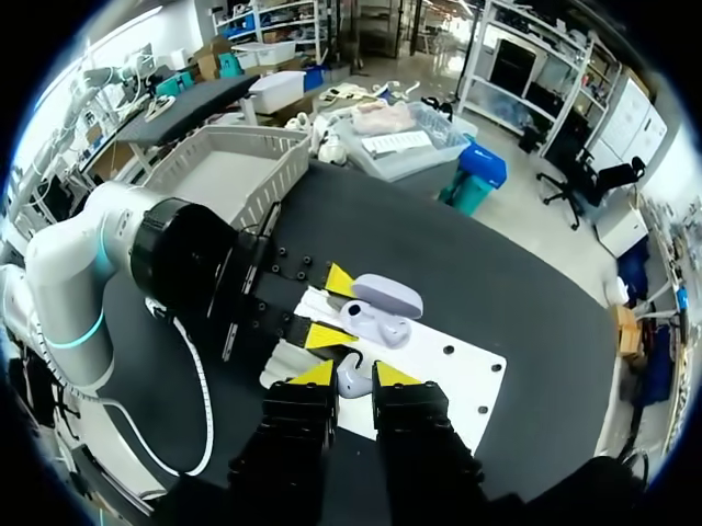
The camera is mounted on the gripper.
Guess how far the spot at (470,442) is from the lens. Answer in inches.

8.5 in

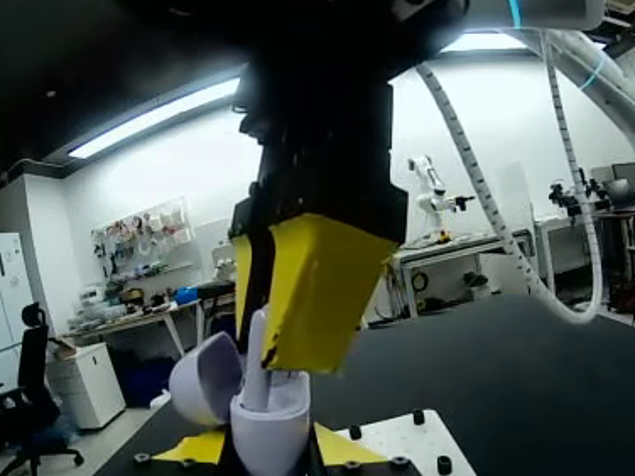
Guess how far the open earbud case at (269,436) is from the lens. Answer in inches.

3.1 in

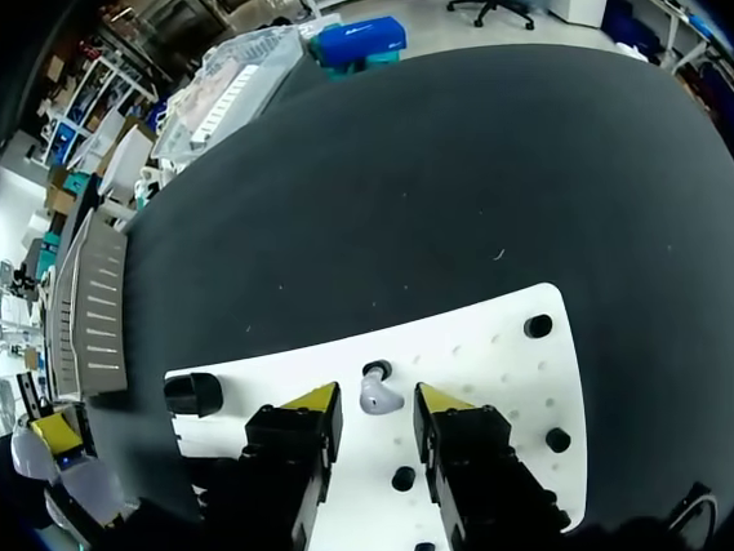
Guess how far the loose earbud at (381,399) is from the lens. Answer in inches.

3.8 in

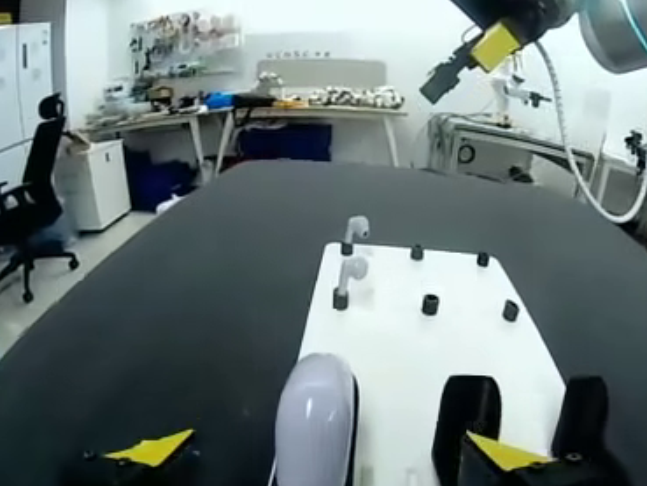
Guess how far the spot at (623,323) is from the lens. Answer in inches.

9.4 in

